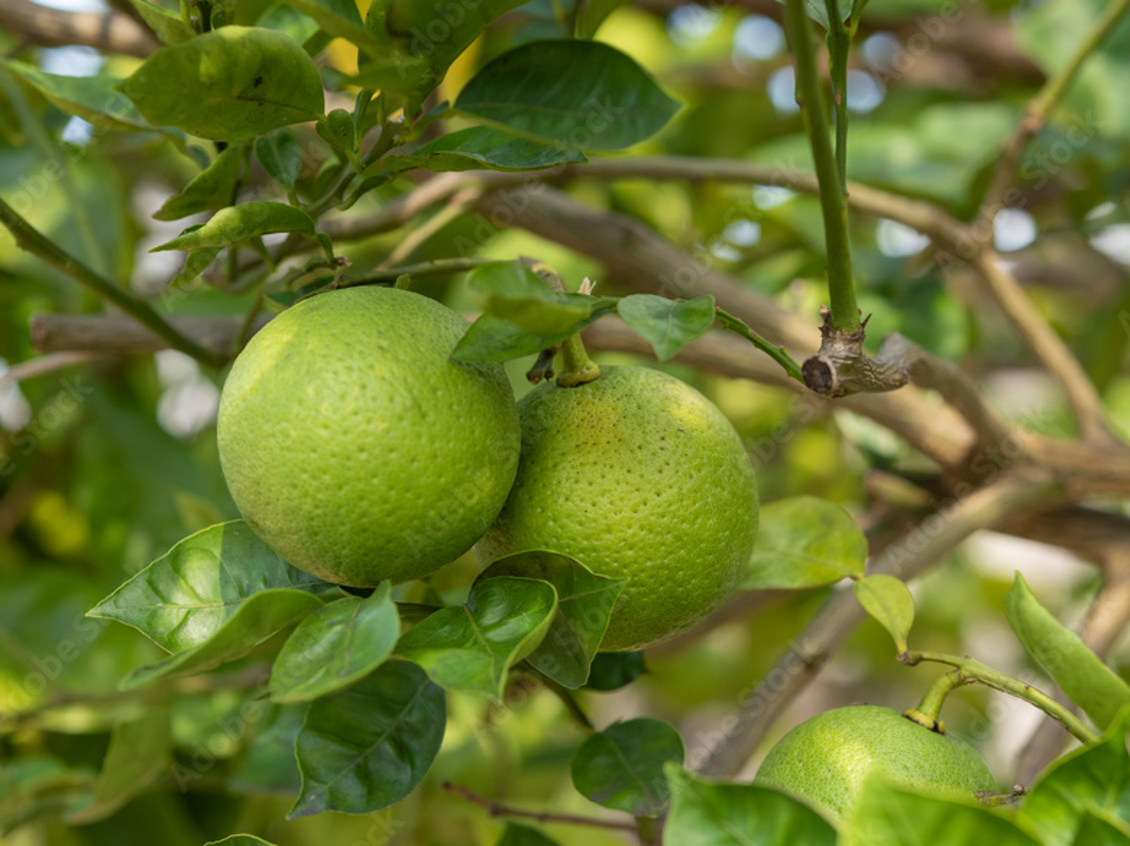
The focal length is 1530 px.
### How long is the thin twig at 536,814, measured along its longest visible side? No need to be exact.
Approx. 0.05 metres

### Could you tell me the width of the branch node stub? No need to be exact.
Approx. 0.02 metres

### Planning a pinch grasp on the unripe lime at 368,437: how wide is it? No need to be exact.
Approx. 0.06 metres

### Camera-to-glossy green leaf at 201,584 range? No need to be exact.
Approx. 0.33 metres

